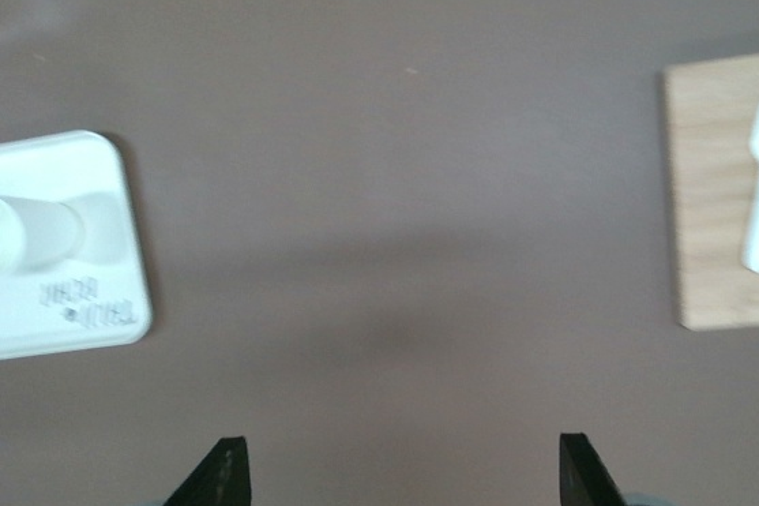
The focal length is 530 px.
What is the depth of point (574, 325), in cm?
50.9
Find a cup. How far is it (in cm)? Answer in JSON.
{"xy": [41, 232], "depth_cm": 49.2}
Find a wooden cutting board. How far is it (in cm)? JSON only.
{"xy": [713, 96], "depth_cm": 46.1}
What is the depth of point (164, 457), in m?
0.57
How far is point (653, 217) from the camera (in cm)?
49.1
